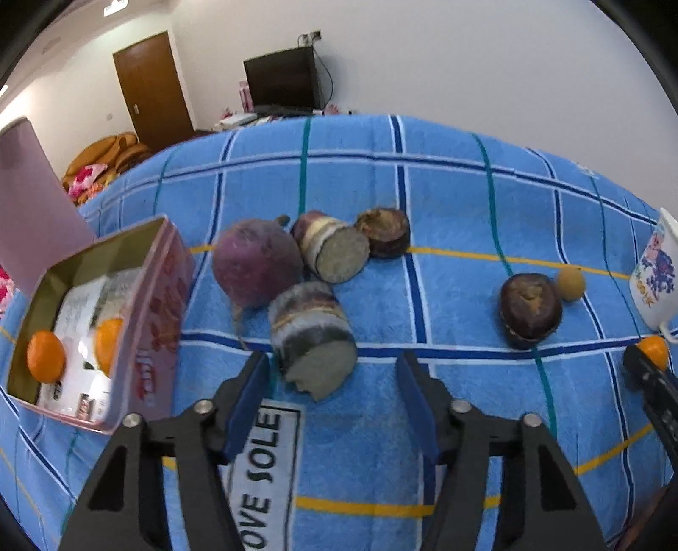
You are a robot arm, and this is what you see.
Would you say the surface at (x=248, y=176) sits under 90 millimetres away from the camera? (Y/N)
N
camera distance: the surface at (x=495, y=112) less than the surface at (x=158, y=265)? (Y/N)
N
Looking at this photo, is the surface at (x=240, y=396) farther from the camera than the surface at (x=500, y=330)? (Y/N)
N
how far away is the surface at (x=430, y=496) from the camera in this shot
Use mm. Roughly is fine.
81 millimetres
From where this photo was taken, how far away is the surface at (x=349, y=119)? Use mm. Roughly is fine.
200 millimetres
